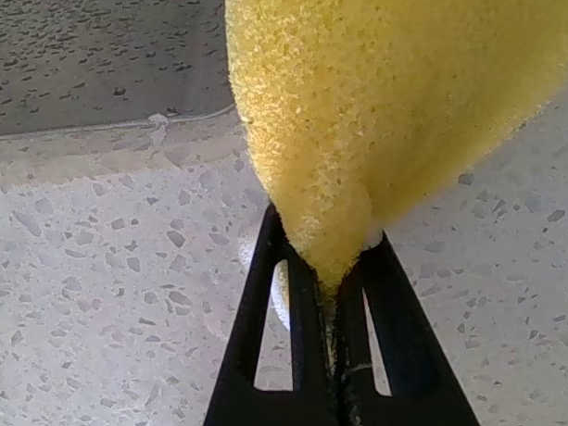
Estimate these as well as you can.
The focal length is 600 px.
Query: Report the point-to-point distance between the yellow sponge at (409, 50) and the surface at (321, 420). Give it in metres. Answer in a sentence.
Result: I'd say 0.053 m.
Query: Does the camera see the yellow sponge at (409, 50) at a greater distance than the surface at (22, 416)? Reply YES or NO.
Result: NO.
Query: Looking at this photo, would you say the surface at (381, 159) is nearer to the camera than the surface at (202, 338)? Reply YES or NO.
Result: YES.
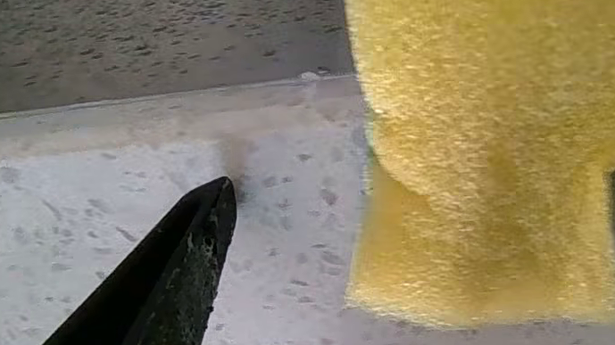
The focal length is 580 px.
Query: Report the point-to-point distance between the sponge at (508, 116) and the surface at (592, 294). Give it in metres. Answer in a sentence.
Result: I'd say 0.042 m.
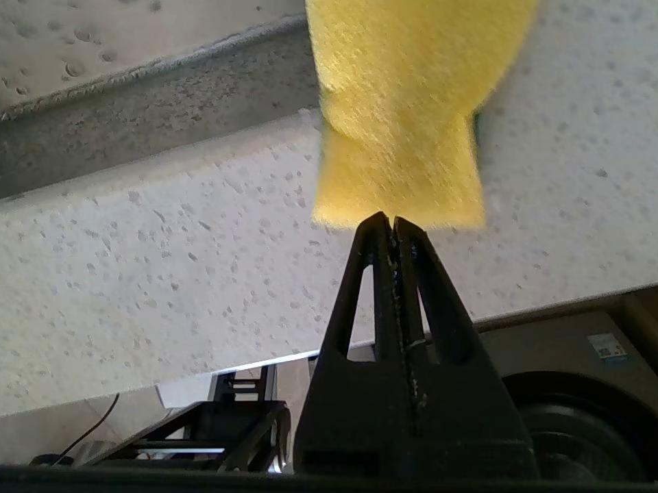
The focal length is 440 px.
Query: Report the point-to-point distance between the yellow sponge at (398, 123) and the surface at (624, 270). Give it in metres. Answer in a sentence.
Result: I'd say 0.124 m.
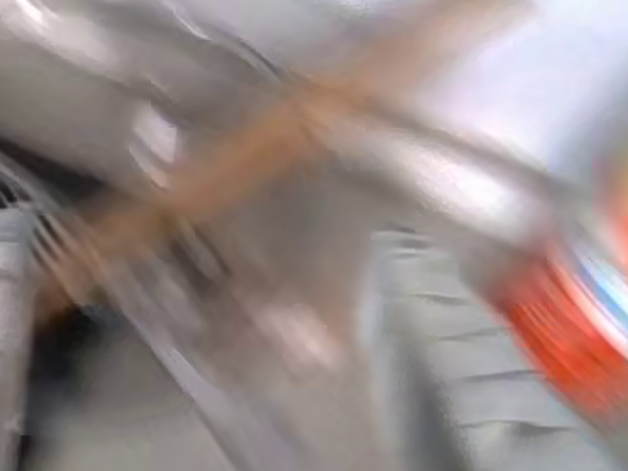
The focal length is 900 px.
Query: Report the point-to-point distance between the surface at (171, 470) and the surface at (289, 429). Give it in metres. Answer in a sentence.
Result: I'd say 0.055 m.
